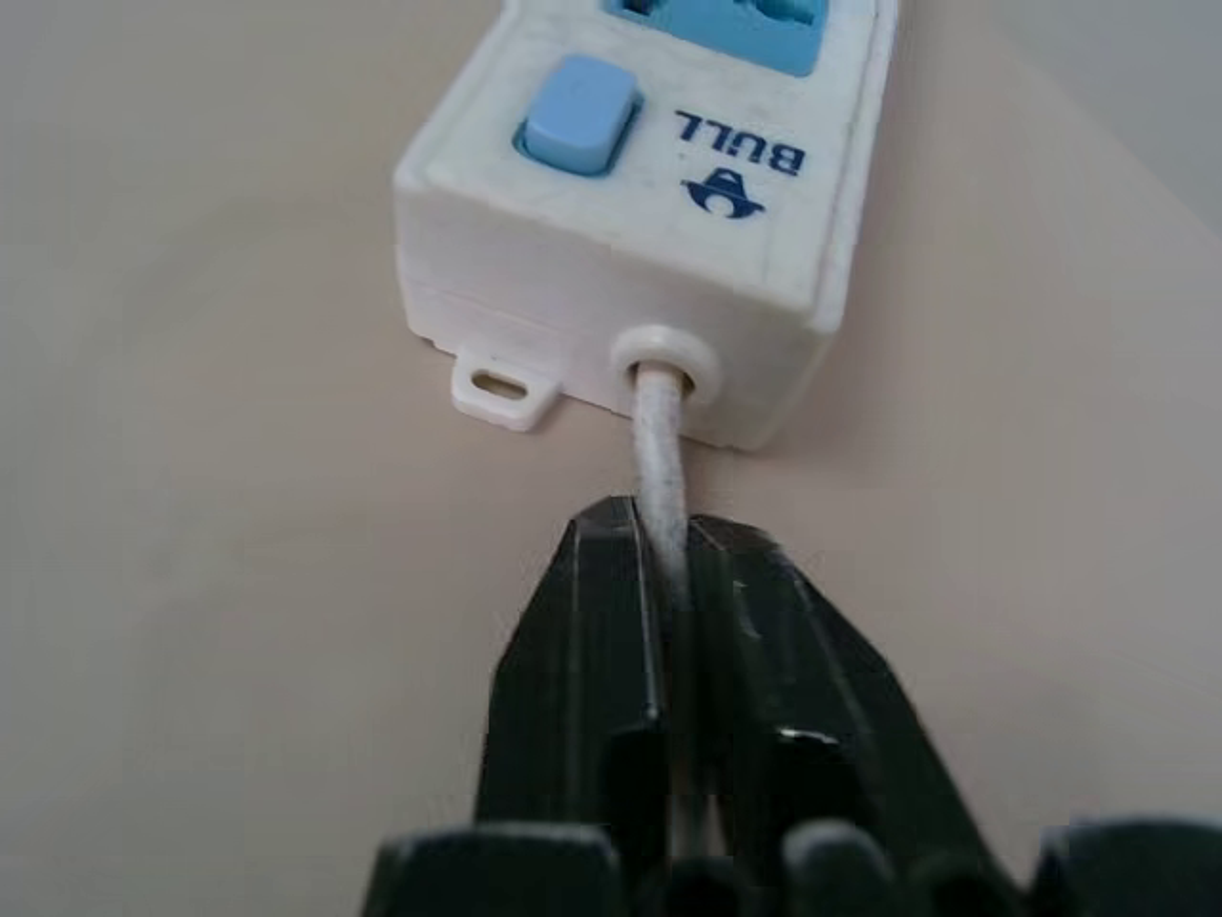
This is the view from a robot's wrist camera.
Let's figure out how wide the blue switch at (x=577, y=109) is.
0.013 meters

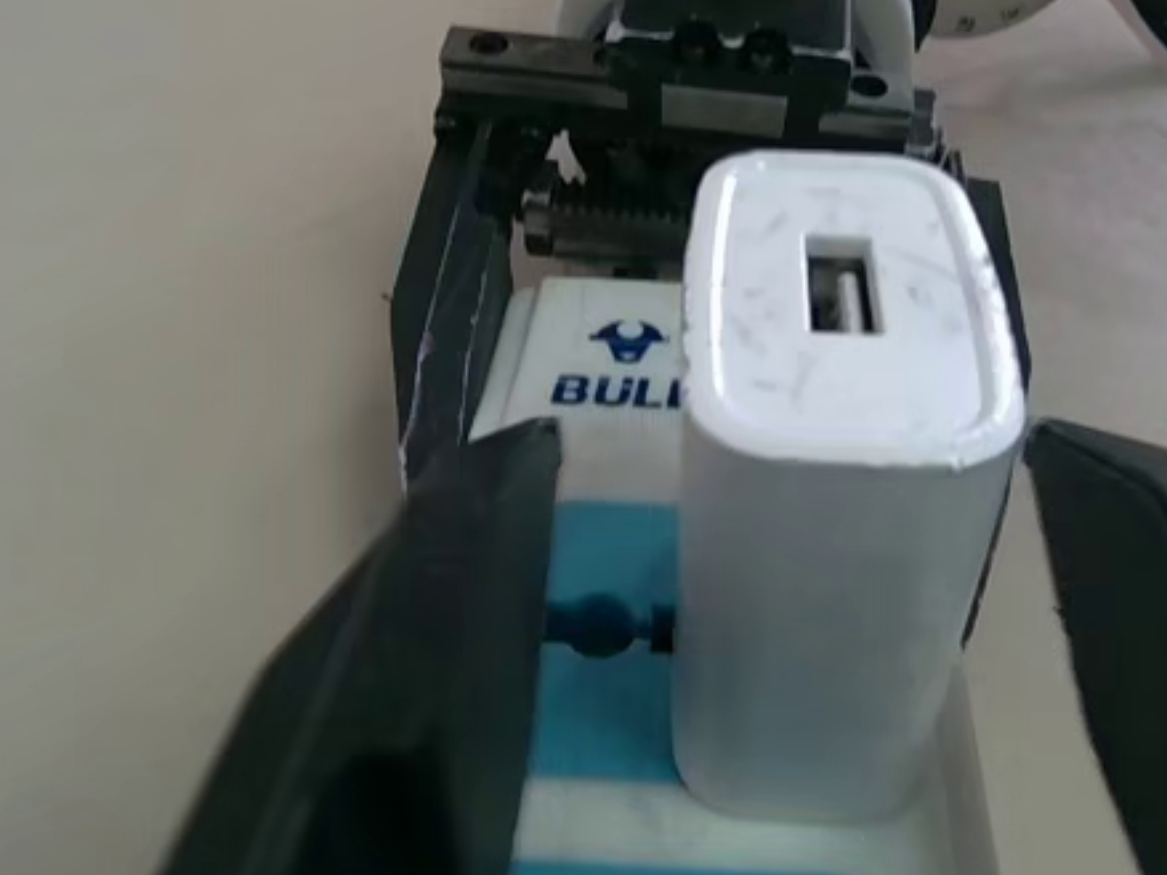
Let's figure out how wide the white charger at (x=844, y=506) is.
0.026 meters

